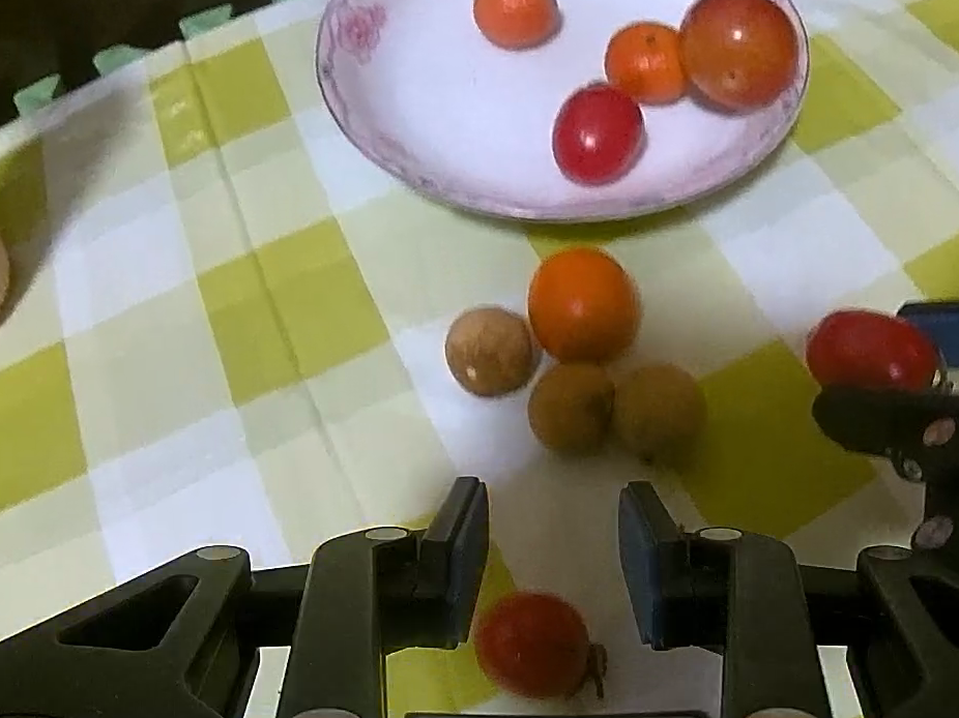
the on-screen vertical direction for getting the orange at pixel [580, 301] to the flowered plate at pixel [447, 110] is up
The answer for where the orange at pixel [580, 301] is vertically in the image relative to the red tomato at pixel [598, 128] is down.
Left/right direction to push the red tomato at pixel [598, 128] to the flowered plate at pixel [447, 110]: left.
